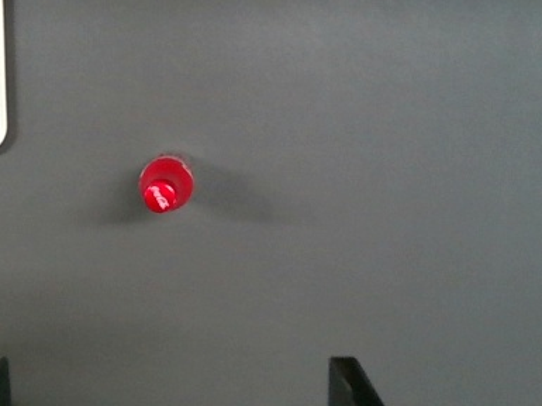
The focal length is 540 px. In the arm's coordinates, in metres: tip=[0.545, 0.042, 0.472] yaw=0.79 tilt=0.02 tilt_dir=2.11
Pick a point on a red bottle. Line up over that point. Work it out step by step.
Red bottle: pixel (165, 185)
Spot straight below the gripper: (187, 198)
Gap right in the picture ≈ -0.017 m
Gap up in the picture ≈ 0.017 m
Picture right, in the arm's axes = (cos(yaw), sin(yaw)) = (cos(0.79), sin(0.79)) = (0.704, 0.710)
Picture up, in the arm's axes = (-sin(yaw), cos(yaw)) = (-0.710, 0.704)
Move = gap right · picture right + gap up · picture up = -0.017 · (0.704, 0.710) + 0.017 · (-0.710, 0.704) = (-0.024, 0.000) m
New position = tip + move = (0.545, 0.042) + (-0.024, 0.000) = (0.521, 0.042) m
Length of the move = √((-0.024)² + 0.000²) = 0.024 m
Already lined up (within 0.02 m)? 0.024 ≥ 0.02, so no
